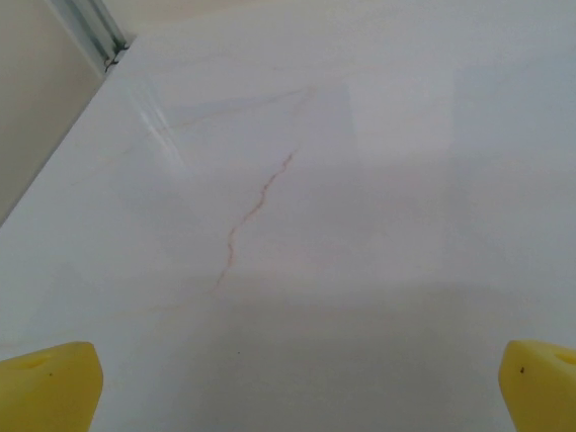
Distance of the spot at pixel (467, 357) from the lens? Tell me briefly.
Close to 0.150 meters.

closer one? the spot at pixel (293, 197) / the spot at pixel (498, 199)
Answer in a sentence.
The spot at pixel (498, 199) is closer.

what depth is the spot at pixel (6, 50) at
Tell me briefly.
Depth: 0.366 meters.

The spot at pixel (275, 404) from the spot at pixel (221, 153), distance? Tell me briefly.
Looks like 0.164 meters.

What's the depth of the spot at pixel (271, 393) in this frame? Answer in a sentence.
The spot at pixel (271, 393) sits about 0.161 meters away.

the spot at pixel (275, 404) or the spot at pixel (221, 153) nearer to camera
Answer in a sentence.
The nearer one is the spot at pixel (275, 404).

